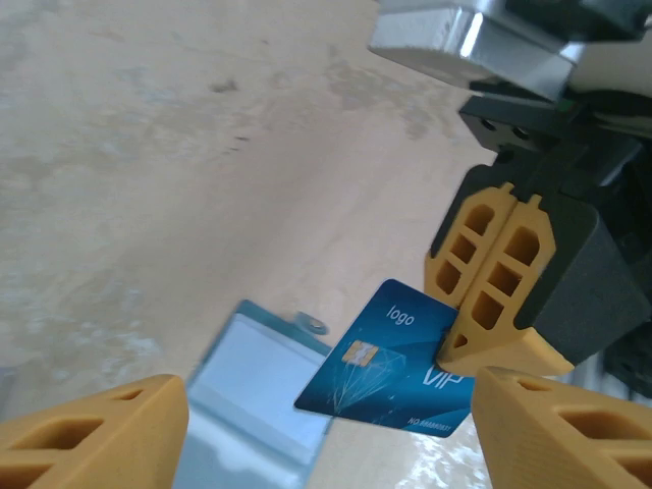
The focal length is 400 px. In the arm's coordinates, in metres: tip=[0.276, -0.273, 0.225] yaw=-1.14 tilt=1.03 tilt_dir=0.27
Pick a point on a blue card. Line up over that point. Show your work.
Blue card: at (392, 357)
Spot straight below the gripper: (293, 411)
Gap right in the picture ≈ 0.031 m
Gap up in the picture ≈ 0.017 m
Picture right, in the arm's axes = (cos(yaw), sin(yaw)) = (cos(-1.14), sin(-1.14)) = (0.418, -0.909)
Picture up, in the arm's axes = (-sin(yaw), cos(yaw)) = (0.909, 0.418)
Move = gap right × picture right + gap up × picture up = 0.031 × (0.418, -0.909) + 0.017 × (0.909, 0.418) = (0.028, -0.021) m
Target = tip + move = (0.276, -0.273) + (0.028, -0.021) = (0.304, -0.294) m
Length of the move = √(0.028² + (-0.021)²) = 0.035 m
Lined up before the move (within 0.02 m)? 0.035 ≥ 0.02, so no
